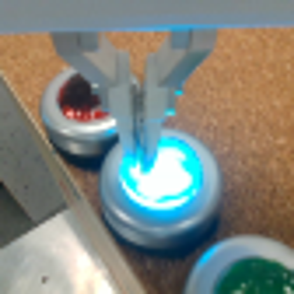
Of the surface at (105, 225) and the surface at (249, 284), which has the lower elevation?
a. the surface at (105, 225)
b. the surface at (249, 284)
a. the surface at (105, 225)

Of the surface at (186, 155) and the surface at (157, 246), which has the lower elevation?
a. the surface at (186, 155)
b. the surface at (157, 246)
b. the surface at (157, 246)

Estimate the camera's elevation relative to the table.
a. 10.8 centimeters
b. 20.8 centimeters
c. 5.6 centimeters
b. 20.8 centimeters

